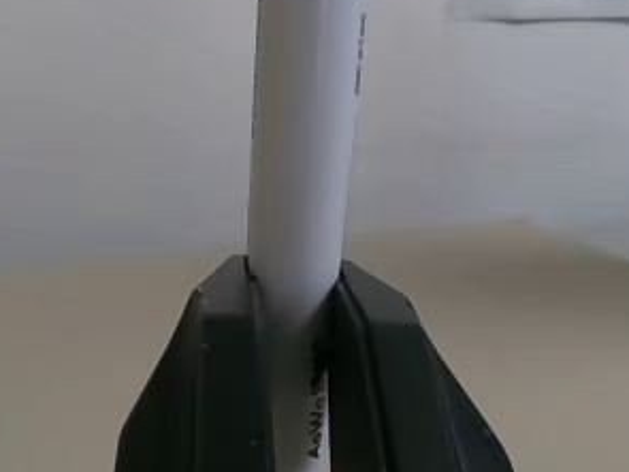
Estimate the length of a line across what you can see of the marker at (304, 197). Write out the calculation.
Actual size ≈ 1.3 cm
Edges: (250, 194), (346, 200)
Apparent size = √((346 − 250)² + (200 − 194)²) = 96 px
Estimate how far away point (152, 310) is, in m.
0.816
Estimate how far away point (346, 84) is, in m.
0.112
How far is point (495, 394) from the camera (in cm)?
65.9
